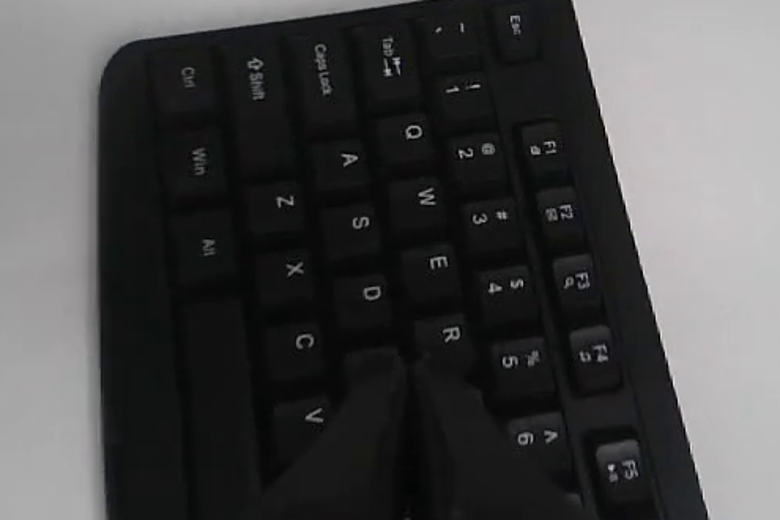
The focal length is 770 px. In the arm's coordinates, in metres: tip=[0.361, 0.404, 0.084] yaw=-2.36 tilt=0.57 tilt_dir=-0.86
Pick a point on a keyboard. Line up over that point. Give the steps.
Keyboard: pixel (328, 188)
Going straight down, the gripper lands at: (378, 433)
Gap right in the picture ~ -0.015 m
Gap up in the picture ~ 0.064 m
Picture right, in the arm's axes = (cos(yaw), sin(yaw)) = (cos(-2.36), sin(-2.36)) = (-0.710, -0.704)
Picture up, in the arm's axes = (-sin(yaw), cos(yaw)) = (0.704, -0.710)
Move = gap right * picture right + gap up * picture up = -0.015 * (-0.710, -0.704) + 0.064 * (0.704, -0.710) = (0.056, -0.035) m
Goal = tip + move = (0.361, 0.404) + (0.056, -0.035) = (0.417, 0.369) m
Distance to move = sqrt(0.056**2 + (-0.035)**2) = 0.066 m
Lined up to begin with (within 0.02 m)? 0.066 >= 0.02, so no
